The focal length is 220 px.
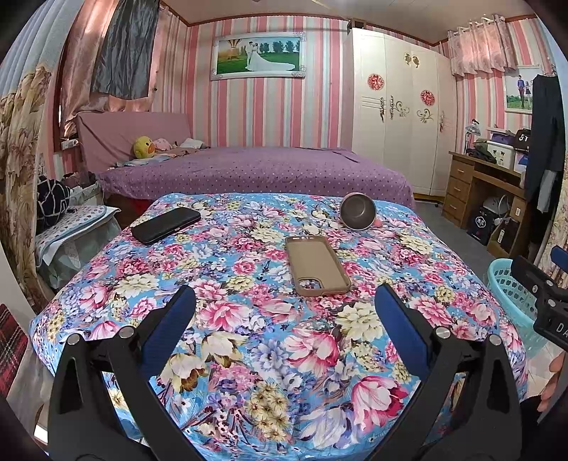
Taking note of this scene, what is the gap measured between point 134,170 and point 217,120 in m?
1.937

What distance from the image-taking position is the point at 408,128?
2.178 meters

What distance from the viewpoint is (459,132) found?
2.085m

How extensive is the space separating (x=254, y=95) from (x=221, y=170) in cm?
211.5

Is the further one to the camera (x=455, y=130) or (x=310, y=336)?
(x=455, y=130)

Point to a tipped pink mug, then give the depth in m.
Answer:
[358, 211], 0.457 m

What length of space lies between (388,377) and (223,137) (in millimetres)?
3224

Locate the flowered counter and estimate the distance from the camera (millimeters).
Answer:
[248, 354], 186 millimeters

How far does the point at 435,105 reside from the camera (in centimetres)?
200.7

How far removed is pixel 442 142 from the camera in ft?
7.146

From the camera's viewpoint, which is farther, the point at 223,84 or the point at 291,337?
the point at 223,84

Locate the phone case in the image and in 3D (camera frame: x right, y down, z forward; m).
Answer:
(317, 265), at (0.052, 0.060, 0.325)

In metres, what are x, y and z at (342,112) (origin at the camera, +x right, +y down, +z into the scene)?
(0.814, -1.577, 2.679)

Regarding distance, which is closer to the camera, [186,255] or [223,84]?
[186,255]

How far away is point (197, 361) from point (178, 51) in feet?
11.737

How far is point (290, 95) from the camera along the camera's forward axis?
2.635m

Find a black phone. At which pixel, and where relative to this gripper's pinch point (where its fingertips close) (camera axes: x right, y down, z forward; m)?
(166, 225), offset (-0.241, -0.035, 0.277)

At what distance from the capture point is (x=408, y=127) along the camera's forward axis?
7.116ft

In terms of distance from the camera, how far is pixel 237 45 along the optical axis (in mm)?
2289

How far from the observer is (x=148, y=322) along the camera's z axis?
0.224ft

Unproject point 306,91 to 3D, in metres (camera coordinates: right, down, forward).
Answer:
(0.314, -1.846, 2.596)
